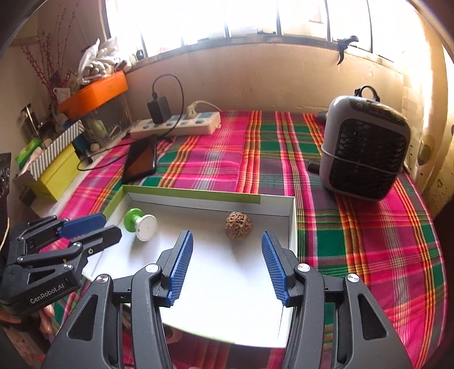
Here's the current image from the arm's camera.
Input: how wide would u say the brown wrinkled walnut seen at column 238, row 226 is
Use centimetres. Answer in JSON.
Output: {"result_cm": 2.9}
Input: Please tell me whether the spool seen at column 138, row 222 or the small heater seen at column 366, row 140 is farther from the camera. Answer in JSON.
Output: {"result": "spool"}
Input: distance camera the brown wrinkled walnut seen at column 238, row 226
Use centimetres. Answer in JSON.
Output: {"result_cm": 17.5}
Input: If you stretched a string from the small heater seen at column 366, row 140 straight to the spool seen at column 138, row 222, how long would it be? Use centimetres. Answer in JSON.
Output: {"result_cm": 27.8}
